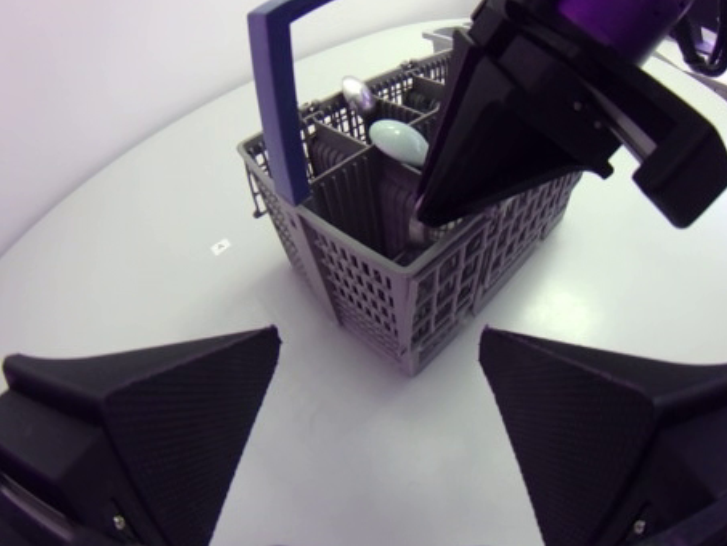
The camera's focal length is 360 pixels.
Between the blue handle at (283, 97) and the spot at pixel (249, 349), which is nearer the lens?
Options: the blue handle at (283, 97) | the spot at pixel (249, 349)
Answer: the spot at pixel (249, 349)
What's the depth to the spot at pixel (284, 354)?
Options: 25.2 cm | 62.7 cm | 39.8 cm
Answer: 25.2 cm
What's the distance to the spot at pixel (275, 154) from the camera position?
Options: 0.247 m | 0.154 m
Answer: 0.154 m
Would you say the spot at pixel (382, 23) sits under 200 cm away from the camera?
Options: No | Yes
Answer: Yes
